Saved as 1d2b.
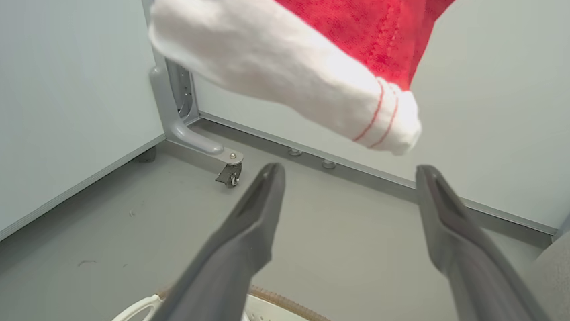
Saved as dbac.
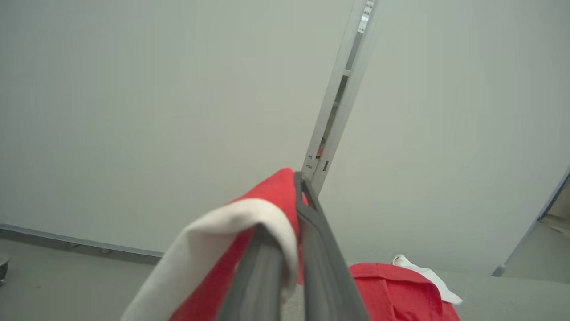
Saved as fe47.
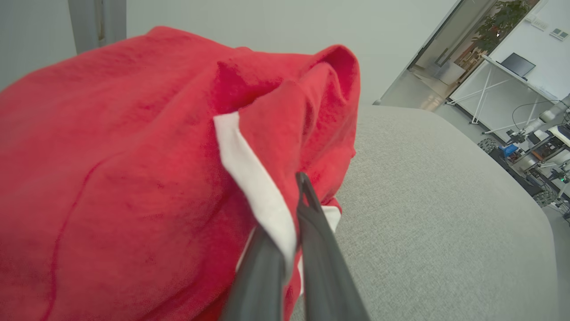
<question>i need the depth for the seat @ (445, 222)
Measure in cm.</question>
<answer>27.1 cm</answer>
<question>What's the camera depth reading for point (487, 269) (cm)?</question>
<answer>24.1 cm</answer>
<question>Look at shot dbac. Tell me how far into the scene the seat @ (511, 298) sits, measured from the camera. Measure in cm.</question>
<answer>49.5 cm</answer>
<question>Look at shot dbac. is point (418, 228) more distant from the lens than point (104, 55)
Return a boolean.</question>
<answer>true</answer>
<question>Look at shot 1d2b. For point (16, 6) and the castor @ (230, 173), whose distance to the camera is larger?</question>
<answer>the castor @ (230, 173)</answer>
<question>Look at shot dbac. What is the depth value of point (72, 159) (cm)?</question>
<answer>60.4 cm</answer>
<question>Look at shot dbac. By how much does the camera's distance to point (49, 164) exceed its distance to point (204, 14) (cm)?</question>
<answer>8.9 cm</answer>
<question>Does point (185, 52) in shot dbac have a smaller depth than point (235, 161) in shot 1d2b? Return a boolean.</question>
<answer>true</answer>
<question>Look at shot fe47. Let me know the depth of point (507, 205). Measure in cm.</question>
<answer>40.7 cm</answer>
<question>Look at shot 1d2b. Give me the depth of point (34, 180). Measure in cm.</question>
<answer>68.3 cm</answer>
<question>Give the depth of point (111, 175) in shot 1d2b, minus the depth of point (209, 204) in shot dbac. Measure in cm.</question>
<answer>24.1 cm</answer>
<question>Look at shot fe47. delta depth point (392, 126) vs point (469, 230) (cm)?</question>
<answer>18.2 cm</answer>
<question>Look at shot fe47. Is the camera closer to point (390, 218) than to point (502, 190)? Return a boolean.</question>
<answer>true</answer>
